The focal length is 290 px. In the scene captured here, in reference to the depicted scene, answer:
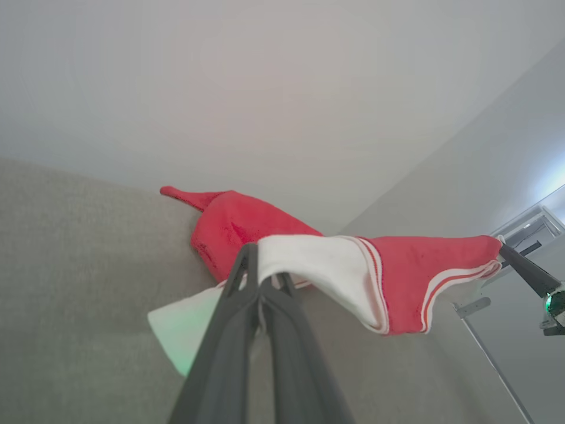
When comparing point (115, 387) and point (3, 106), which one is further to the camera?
point (3, 106)

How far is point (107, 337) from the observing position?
0.190 m

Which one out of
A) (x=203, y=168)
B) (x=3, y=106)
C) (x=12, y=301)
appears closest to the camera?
(x=12, y=301)

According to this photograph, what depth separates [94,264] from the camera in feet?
0.714

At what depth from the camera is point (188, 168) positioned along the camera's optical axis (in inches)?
17.18

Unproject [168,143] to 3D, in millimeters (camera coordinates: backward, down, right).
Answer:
(-396, -96, -161)

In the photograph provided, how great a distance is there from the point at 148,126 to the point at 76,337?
276mm

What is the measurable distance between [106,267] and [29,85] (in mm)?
238

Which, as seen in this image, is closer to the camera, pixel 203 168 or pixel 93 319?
pixel 93 319

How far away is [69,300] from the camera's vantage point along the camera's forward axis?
19.2 centimetres

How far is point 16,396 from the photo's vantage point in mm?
143

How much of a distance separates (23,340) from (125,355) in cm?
6.0

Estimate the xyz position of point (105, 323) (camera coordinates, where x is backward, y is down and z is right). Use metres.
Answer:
(-0.195, 0.078, -0.123)

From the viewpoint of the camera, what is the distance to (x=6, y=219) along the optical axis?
7.80 inches

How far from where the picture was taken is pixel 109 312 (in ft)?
0.662

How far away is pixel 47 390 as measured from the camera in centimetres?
15.3

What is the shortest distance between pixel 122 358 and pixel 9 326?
0.070 meters
